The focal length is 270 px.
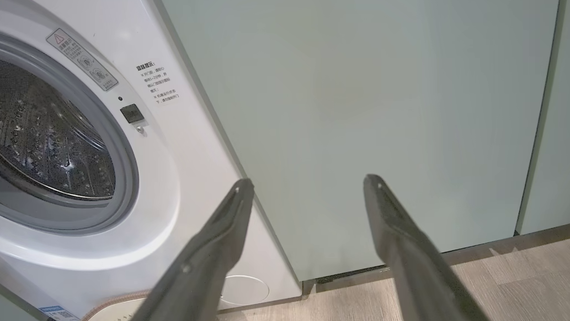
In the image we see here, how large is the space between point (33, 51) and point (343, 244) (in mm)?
511

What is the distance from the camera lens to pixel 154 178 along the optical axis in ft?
1.408

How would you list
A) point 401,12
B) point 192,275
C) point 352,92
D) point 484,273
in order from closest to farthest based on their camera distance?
1. point 192,275
2. point 401,12
3. point 352,92
4. point 484,273

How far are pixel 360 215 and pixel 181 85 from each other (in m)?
0.322

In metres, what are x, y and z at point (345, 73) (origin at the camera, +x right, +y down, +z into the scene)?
(0.071, -0.101, 0.307)

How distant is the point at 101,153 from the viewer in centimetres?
42.7

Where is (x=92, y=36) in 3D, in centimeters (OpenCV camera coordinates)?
(-20.6, -13.2, 29.6)

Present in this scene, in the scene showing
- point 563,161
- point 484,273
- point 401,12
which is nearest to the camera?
point 401,12

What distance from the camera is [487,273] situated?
510 mm

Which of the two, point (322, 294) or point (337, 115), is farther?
point (322, 294)

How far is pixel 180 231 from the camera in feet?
1.530

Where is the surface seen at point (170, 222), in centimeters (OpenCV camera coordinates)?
(-19.0, 10.4, 47.0)

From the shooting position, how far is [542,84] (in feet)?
0.988

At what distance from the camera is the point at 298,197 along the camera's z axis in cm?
41.7

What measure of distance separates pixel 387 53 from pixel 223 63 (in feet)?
0.607

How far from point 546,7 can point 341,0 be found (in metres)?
0.229

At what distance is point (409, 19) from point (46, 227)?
0.659 meters

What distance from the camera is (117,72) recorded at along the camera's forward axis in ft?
1.097

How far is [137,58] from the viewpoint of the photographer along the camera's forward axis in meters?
0.307

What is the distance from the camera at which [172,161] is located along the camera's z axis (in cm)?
40.1

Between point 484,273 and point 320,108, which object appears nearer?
point 320,108

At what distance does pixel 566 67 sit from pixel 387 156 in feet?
0.806

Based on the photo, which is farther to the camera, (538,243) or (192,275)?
(538,243)
